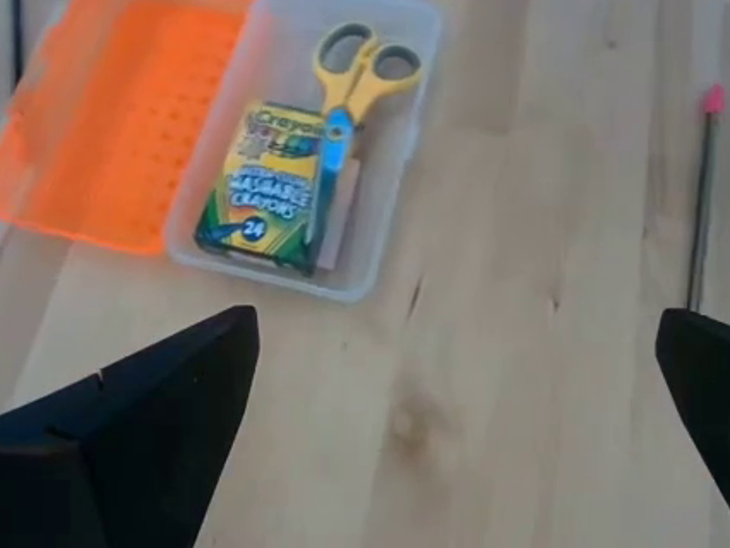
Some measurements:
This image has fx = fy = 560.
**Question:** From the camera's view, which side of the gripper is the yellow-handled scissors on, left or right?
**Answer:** Left

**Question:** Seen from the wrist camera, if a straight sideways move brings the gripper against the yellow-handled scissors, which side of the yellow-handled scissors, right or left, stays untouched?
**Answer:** Left

